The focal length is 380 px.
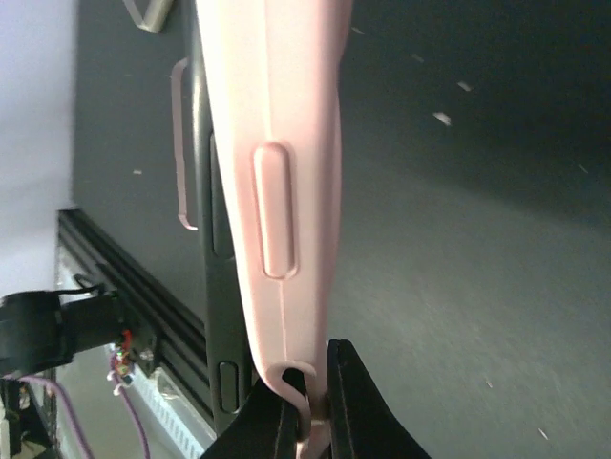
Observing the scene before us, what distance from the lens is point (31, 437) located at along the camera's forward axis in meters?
1.200

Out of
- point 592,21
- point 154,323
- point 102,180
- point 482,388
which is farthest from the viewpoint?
point 102,180

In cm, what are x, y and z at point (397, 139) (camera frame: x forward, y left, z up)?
(21.2, -5.4, 5.2)

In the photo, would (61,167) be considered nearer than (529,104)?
No

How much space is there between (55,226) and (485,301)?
0.754 metres

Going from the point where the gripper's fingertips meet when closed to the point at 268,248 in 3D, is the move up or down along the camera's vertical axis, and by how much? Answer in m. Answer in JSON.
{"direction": "up", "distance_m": 0.031}

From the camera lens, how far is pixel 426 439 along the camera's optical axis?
21.4 centimetres

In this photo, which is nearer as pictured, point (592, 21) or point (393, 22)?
point (592, 21)

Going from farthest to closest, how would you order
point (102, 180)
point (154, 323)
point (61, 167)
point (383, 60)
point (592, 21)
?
point (61, 167)
point (102, 180)
point (154, 323)
point (383, 60)
point (592, 21)

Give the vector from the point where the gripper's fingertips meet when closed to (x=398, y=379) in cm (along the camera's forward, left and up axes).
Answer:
(12.8, -5.5, -5.6)

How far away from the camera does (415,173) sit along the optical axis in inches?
8.12

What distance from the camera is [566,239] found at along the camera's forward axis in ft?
0.529

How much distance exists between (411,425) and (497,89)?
18.9cm

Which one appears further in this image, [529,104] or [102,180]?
[102,180]

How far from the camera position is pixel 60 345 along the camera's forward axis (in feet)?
1.341

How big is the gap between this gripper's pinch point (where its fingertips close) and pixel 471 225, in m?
0.130

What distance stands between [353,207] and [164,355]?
0.316m

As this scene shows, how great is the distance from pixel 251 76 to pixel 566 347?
0.188 m

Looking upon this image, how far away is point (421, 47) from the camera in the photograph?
0.198 meters

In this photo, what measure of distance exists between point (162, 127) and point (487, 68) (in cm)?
32.2

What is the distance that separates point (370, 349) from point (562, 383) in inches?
3.99

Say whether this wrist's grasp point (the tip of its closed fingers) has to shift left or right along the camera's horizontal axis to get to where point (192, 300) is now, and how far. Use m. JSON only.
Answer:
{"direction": "left", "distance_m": 0.114}

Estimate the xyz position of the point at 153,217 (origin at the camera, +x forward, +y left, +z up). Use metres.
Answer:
(0.427, 0.170, 0.015)

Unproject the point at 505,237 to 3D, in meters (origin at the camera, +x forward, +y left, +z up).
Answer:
(0.178, -0.098, -0.003)

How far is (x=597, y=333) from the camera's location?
0.513 feet

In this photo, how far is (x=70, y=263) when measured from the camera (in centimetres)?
65.6

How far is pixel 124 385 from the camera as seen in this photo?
20.31 inches
